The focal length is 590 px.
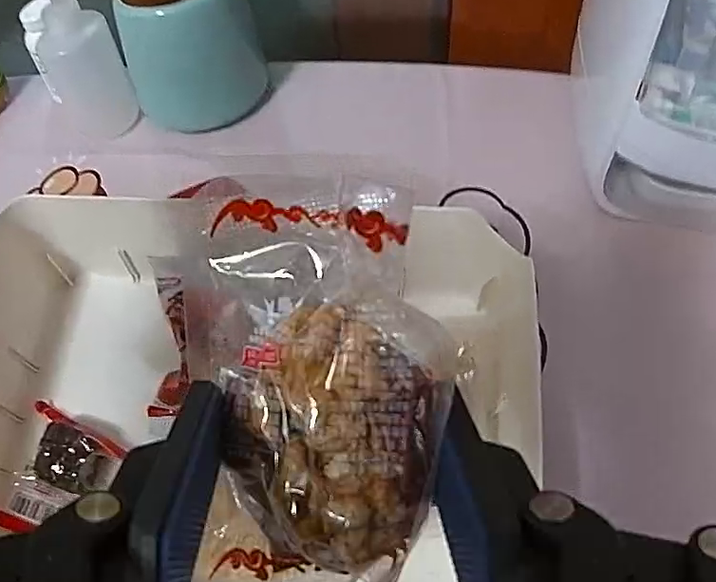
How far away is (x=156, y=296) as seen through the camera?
375mm

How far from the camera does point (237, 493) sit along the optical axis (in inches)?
4.34

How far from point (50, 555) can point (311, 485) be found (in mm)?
49

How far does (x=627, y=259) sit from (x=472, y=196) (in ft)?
0.399

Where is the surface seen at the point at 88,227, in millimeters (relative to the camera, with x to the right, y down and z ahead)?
(-167, -38, 332)

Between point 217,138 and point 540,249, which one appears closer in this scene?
point 540,249

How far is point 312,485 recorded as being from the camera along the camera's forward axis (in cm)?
10.2

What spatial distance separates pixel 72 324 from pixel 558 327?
32.5 cm

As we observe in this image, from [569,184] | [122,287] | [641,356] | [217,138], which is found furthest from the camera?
[217,138]

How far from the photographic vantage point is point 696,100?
292mm

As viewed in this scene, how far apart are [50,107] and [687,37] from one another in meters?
0.528

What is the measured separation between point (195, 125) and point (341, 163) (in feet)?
0.409

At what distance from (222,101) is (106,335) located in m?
0.201

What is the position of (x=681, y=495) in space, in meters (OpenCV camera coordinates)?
(0.197, 0.127, 0.299)

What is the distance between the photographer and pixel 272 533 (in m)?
0.106

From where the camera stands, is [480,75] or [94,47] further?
[480,75]

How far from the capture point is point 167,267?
1.186ft

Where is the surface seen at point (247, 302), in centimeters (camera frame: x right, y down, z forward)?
(-2.2, 0.2, 11.5)

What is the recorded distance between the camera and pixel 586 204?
0.402 metres

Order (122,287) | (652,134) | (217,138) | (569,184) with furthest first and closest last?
1. (217,138)
2. (569,184)
3. (122,287)
4. (652,134)

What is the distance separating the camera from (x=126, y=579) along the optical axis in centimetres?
6.8

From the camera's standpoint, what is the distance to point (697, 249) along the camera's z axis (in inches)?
14.92

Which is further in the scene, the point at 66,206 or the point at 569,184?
the point at 569,184
